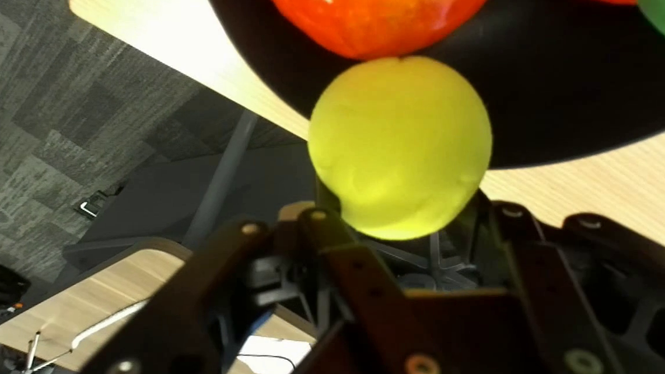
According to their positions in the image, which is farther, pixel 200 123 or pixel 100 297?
pixel 200 123

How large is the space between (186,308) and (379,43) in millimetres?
98

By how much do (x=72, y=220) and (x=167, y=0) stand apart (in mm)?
2368

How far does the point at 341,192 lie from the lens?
0.14 m

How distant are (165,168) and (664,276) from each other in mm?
1750

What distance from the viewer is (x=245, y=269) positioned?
0.362ft

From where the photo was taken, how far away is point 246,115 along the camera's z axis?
130.7 cm

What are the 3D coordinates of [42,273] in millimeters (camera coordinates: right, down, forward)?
(-1907, 571, 2777)

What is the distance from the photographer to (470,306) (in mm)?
92

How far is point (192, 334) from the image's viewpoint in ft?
0.27

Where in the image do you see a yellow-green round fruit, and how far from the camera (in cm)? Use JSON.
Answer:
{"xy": [399, 147], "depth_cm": 13.5}

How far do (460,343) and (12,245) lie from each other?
10.373 ft

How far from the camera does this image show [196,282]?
97mm

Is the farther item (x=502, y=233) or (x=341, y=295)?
(x=502, y=233)

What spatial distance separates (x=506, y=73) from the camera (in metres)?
0.19

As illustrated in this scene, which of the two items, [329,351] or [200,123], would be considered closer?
[329,351]

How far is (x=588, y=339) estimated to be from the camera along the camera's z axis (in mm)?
74

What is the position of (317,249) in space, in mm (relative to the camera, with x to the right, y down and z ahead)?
(-4, 15, 106)
